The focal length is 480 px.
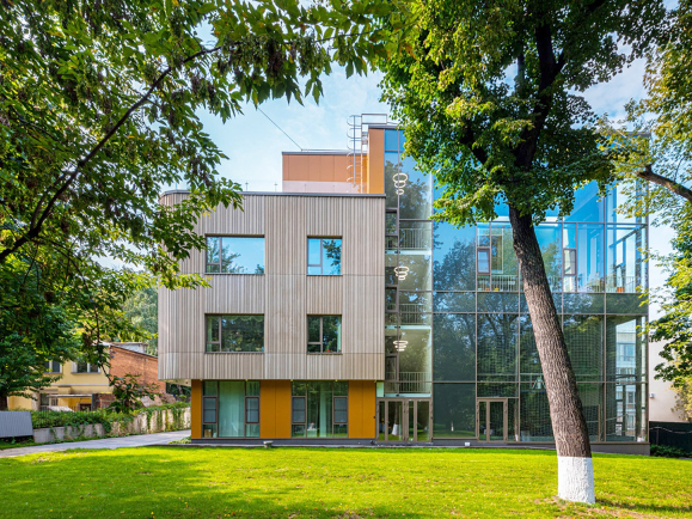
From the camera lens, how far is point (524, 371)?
2097 centimetres

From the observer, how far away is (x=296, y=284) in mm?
20505

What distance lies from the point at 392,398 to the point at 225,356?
7314 mm

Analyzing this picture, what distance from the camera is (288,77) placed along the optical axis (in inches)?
150

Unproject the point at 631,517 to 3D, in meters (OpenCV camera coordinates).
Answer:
(4.76, 4.29, 7.99)

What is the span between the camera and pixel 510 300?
844 inches

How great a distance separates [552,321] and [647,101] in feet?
18.3

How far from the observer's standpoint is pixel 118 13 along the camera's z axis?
498 centimetres

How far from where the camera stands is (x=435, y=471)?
40.9 feet

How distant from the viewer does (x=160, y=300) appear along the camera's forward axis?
20.5 meters

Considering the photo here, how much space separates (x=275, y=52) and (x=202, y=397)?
1944 cm

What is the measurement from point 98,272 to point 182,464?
8456 millimetres

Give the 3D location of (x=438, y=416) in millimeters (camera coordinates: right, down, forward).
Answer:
(3971, 6771, 20812)

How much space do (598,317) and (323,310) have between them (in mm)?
12315

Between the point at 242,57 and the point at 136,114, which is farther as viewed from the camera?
the point at 136,114

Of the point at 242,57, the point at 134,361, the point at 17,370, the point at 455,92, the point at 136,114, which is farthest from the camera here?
the point at 134,361

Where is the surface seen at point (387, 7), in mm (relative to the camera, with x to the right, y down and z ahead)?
(301, -1803, 3470)

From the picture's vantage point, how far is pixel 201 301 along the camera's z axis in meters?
20.3

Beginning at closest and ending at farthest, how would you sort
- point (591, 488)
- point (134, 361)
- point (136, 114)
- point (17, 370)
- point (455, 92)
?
point (136, 114) < point (591, 488) < point (455, 92) < point (17, 370) < point (134, 361)

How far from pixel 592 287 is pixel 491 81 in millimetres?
13961

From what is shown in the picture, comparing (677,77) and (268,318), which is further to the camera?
(268,318)

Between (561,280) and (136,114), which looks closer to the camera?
(136,114)

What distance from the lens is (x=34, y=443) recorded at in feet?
69.9
